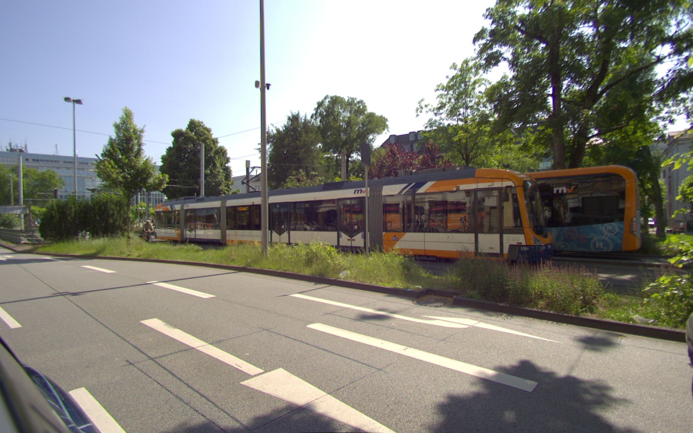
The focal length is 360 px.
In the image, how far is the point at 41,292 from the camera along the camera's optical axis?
780 centimetres

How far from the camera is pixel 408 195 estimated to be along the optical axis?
13.7 metres

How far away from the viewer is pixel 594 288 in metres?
5.97

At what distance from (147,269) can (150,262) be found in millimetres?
2339

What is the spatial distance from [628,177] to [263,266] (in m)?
12.5

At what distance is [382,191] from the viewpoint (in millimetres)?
14412

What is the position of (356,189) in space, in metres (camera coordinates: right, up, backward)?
(0.67, 1.07, -15.56)

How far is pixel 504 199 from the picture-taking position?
44.4ft

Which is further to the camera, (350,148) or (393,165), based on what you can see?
(350,148)

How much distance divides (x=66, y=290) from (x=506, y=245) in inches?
466

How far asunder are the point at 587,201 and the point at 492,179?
430cm

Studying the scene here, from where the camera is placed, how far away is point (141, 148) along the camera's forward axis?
1864 cm

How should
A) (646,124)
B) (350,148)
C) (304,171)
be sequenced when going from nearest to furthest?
(646,124) < (304,171) < (350,148)

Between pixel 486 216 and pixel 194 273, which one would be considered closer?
pixel 194 273

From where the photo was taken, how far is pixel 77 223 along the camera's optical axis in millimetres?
21713

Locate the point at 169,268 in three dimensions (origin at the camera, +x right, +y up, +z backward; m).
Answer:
(-5.97, -1.81, -12.50)

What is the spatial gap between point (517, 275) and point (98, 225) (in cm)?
2373

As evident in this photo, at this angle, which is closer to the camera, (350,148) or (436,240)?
(436,240)

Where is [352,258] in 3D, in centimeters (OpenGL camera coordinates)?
(31, -115, -984)

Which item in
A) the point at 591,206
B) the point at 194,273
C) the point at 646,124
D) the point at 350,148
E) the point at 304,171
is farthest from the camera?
the point at 350,148

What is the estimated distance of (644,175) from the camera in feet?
39.3

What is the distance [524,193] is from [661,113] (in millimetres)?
13830

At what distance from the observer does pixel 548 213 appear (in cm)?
1243
